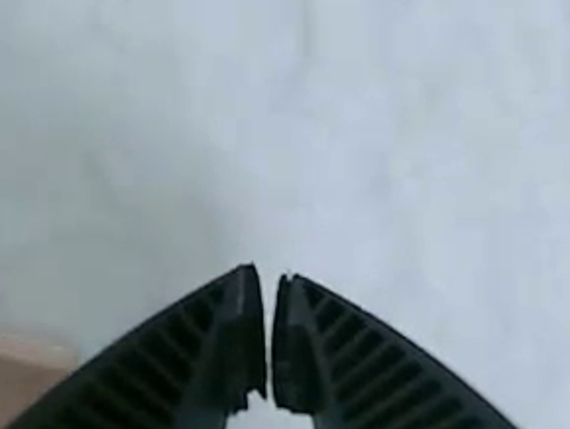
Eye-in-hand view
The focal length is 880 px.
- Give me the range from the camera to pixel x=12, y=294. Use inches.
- 5.6in.
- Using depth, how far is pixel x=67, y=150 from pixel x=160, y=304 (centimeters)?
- 2.8cm.
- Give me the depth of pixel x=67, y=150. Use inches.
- 5.4in.
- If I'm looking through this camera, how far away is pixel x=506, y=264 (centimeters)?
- 14.1cm.
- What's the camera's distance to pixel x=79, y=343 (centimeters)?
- 14.3cm.
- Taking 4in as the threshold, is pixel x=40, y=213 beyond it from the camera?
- Yes.
